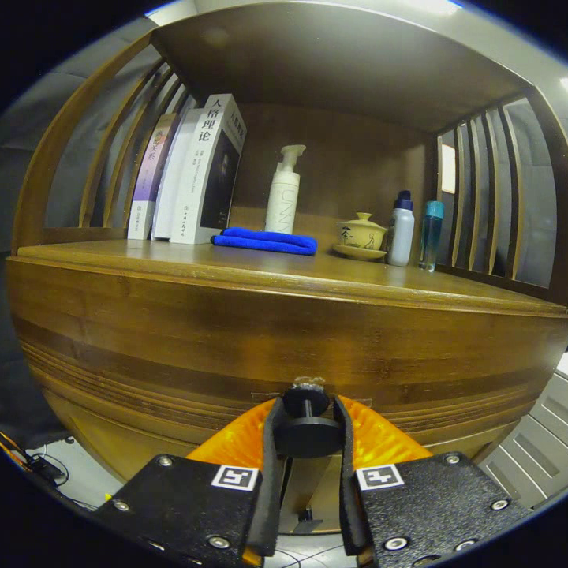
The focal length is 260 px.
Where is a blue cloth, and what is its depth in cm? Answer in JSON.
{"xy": [239, 237], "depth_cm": 32.7}
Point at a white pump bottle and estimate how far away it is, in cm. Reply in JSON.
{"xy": [281, 211], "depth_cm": 36.5}
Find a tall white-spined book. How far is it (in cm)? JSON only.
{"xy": [207, 176], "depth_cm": 28.9}
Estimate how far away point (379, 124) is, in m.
0.431
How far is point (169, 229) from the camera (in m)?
0.301
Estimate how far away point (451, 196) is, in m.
0.422
